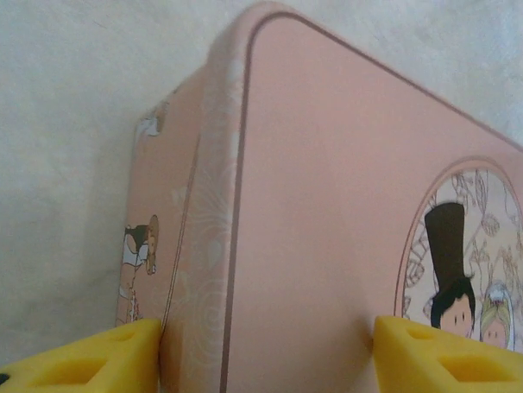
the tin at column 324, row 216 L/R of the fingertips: right
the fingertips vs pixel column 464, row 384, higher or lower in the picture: higher
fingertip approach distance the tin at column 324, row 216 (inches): 0.6
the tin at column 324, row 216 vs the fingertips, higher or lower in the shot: higher
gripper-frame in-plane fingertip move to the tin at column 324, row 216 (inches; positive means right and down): 0.6, -1.2
